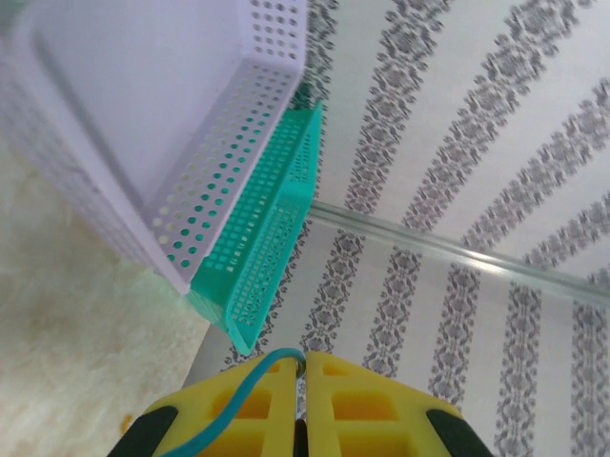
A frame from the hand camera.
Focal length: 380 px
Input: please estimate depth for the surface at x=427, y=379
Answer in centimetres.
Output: 74.4 centimetres
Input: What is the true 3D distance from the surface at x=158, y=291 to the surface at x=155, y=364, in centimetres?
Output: 12.8 centimetres
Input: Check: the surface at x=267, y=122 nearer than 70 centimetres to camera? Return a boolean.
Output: True
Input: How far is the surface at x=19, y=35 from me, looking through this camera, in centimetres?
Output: 12.6 centimetres
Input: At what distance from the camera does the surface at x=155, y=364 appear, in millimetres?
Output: 524 millimetres
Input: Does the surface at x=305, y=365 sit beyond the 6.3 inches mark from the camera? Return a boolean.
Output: False
